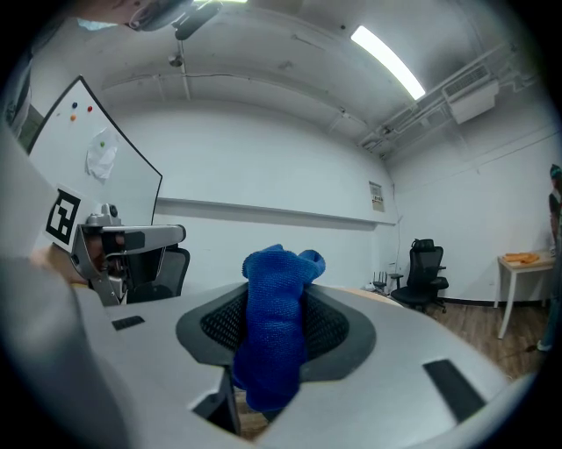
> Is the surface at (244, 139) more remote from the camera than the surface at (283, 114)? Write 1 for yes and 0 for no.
0
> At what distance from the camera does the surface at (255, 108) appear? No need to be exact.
161cm.
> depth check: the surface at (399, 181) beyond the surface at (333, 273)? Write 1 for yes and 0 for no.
1
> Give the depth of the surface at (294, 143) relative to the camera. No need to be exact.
169cm.
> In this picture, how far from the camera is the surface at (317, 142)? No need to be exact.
183cm.
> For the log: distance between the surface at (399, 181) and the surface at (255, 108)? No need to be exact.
302cm.
